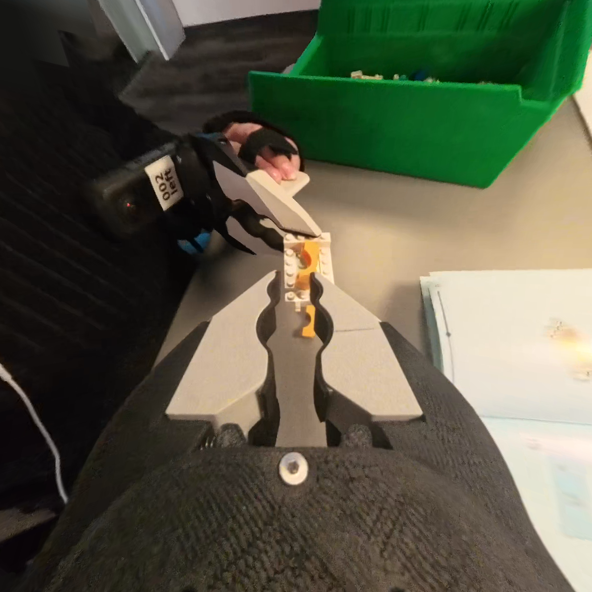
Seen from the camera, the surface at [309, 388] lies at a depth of 225mm.
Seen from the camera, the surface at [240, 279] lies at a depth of 283mm.
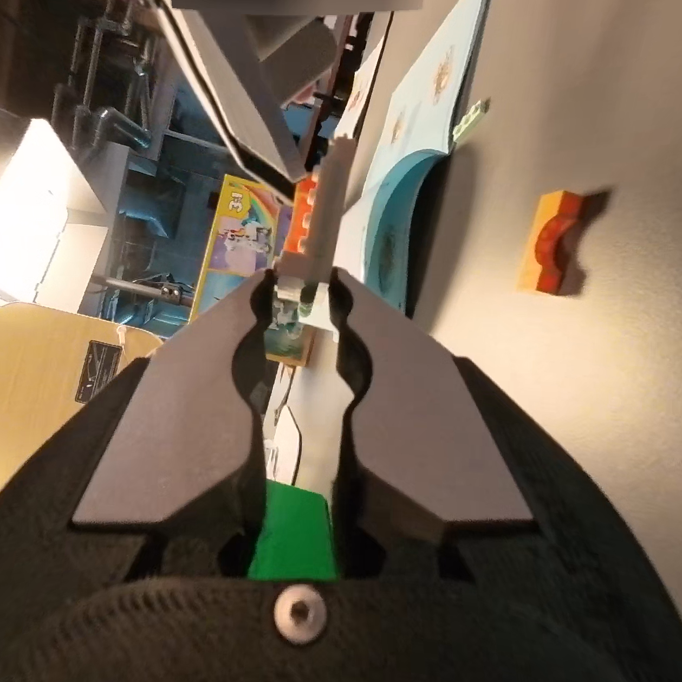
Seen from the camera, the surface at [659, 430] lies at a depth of 104mm.
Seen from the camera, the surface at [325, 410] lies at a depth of 384mm.
